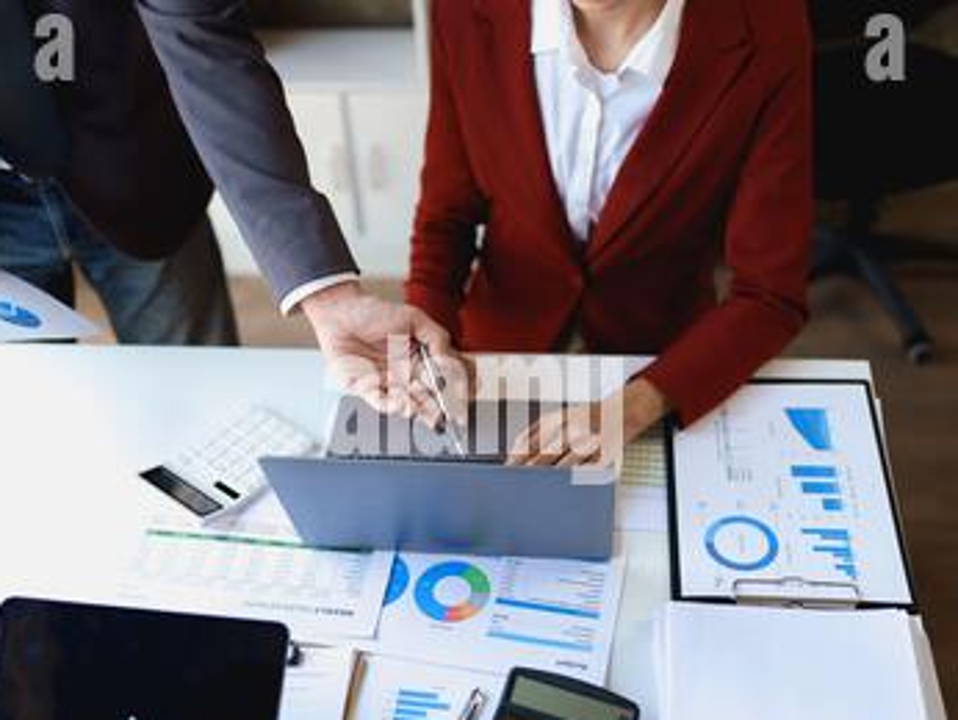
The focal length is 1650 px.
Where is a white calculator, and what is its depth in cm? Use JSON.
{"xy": [228, 463], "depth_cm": 155.1}
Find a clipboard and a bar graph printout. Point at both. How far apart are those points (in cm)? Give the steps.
Clipboard: at (790, 580), depth ≈ 140.6 cm
Bar graph printout: at (502, 613), depth ≈ 141.5 cm
Gap across the image ≈ 24.7 cm
Depth gap = 141.5 − 140.6 = 0.9 cm
Straight-line distance = √(gap across the image² + depth gap²) = √(24.7² + 0.9²) = 24.7 cm
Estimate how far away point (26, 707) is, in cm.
126.8
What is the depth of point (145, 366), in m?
1.668
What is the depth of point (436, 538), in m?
1.443
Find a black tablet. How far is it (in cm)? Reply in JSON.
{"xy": [95, 702], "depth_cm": 127.0}
